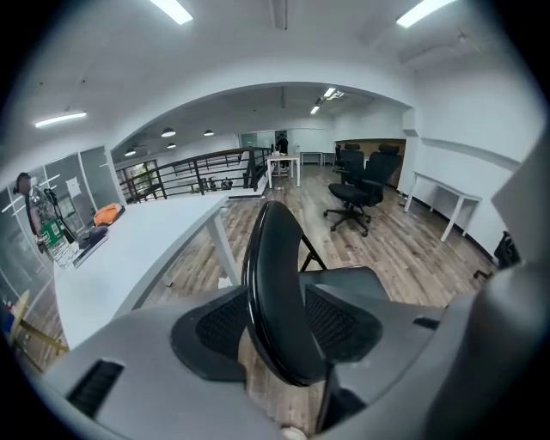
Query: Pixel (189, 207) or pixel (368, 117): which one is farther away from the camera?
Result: pixel (368, 117)
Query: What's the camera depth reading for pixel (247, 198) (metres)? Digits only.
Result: 2.65
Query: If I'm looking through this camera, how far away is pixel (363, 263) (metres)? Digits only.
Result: 1.03
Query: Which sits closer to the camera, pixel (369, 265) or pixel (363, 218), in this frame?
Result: pixel (369, 265)
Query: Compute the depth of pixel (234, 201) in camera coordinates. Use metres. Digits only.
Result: 2.57
